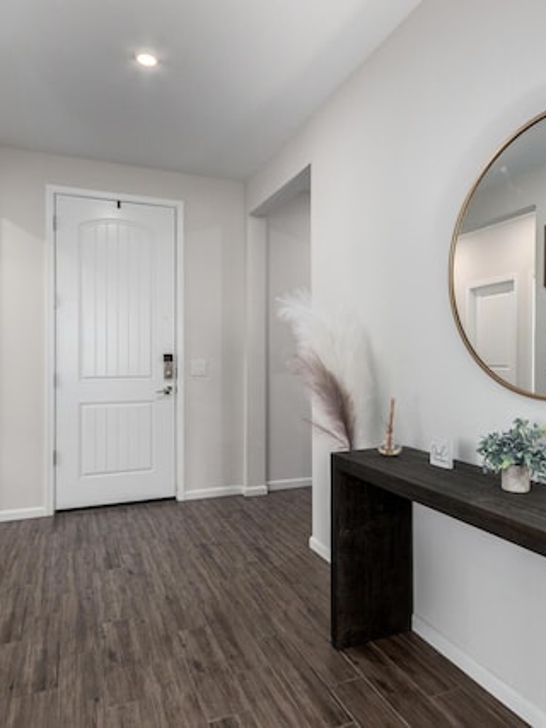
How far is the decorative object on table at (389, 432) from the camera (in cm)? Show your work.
Opposite edges: (390, 397), (390, 456)
Physical span: about 24.2 cm
Span in the image = 456 - 397 = 59 px
Focal length: about 510 px
Depth = focal length * physical span / span in the image = 510 * 24.2 / 59 = 209.2 cm
